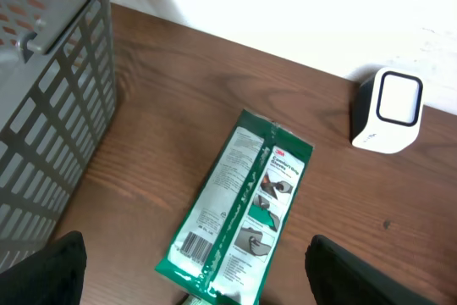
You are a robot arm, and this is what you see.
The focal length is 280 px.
Along the tool axis, the long green packet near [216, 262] sits beyond the tool tip by 19.0 cm.
Relative to the jaws and in their own frame, the barcode is 0.4 cm to the left, 20.3 cm down and 19.8 cm forward.
The lateral move that lines the hand up with the long green packet is 2.4 cm to the right.
Compared with the jaws, the grey basket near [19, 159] is off to the left.
For the jaws to point directly at the long green packet, the camera frame direction is down.
Depth-wise, along the approach, the grey basket lies in front of the fingers by 11.2 cm.
